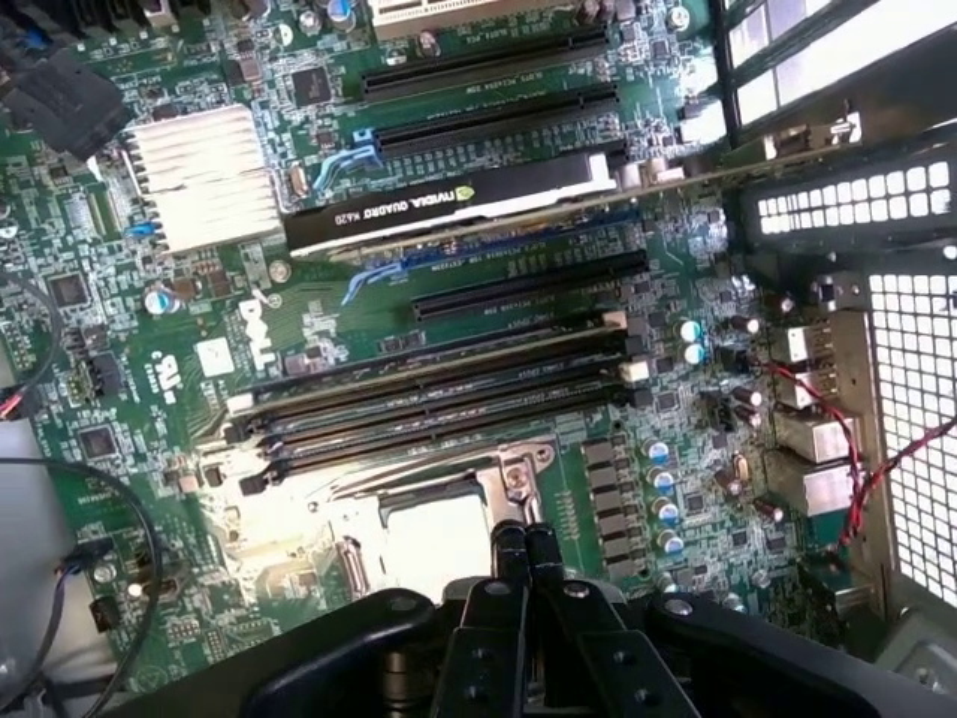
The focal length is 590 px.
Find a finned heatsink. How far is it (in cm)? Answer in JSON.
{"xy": [201, 171], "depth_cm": 20.6}
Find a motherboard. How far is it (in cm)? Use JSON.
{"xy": [326, 389], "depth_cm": 19.7}
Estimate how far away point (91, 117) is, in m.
0.160
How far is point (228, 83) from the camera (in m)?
0.211
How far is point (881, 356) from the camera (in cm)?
20.0
